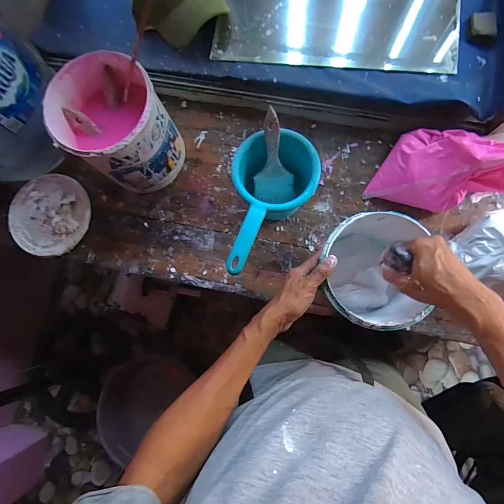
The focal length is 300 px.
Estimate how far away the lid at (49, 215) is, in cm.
64.8
